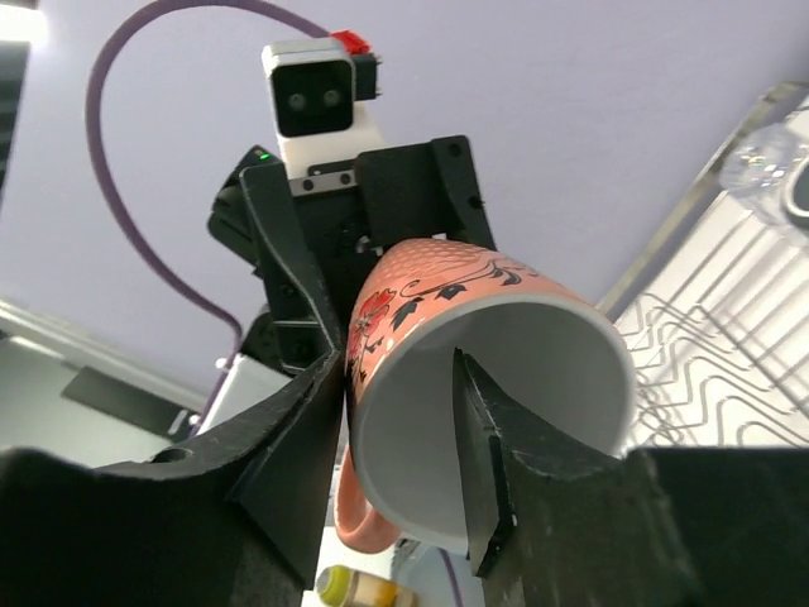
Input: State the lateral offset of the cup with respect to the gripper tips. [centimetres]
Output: Right: 1.1 cm
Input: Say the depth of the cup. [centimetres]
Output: 12.3 cm
